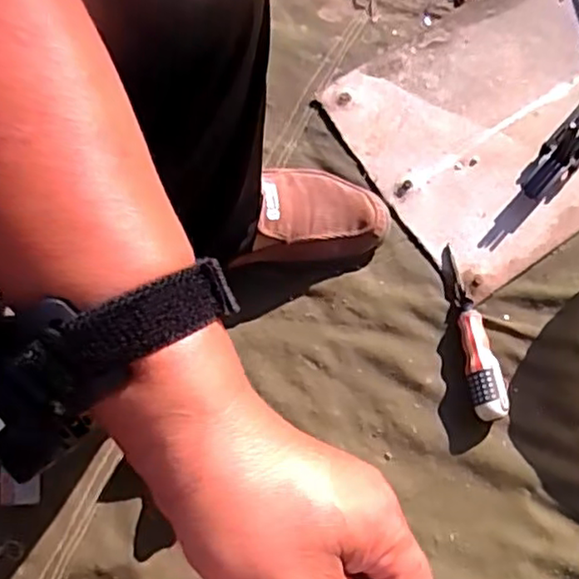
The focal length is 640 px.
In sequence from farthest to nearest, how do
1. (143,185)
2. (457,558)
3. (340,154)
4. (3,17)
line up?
(340,154) > (457,558) > (143,185) > (3,17)

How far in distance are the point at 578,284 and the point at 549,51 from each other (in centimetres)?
27.6

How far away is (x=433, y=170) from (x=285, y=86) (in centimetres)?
19.8

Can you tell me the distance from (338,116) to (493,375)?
1.117 ft

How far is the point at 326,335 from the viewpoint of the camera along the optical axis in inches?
27.00

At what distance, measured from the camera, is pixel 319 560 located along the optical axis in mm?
221

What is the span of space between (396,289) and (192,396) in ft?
1.61

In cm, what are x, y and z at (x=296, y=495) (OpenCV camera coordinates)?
(0.3, 7.4, 22.4)

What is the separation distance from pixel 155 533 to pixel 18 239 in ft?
1.68

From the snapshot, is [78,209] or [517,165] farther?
[517,165]

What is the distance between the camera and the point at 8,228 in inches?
8.52

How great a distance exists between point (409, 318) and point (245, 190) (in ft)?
0.75

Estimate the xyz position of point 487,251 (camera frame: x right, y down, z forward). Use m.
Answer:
(0.214, -0.040, 0.680)

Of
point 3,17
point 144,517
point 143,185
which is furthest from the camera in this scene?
point 144,517

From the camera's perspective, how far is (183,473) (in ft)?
0.73

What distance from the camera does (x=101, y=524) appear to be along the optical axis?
0.66 metres

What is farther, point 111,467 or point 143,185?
point 111,467

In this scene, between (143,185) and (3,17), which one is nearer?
(3,17)

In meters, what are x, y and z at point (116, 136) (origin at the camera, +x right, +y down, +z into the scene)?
(-0.055, -0.049, 0.229)

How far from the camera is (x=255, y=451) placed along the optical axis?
0.23 m

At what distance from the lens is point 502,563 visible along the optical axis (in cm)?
59.2

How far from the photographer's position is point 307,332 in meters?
0.69

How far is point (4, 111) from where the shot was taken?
210mm
